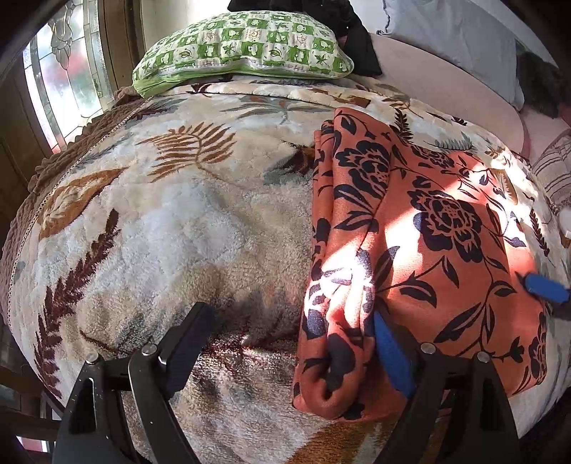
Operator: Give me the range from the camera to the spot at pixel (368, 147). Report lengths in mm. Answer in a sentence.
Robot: The spot at pixel (368, 147) sits about 151 mm away.
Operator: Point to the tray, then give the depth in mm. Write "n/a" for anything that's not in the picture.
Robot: n/a
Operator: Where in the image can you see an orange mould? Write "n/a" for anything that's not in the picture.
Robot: n/a
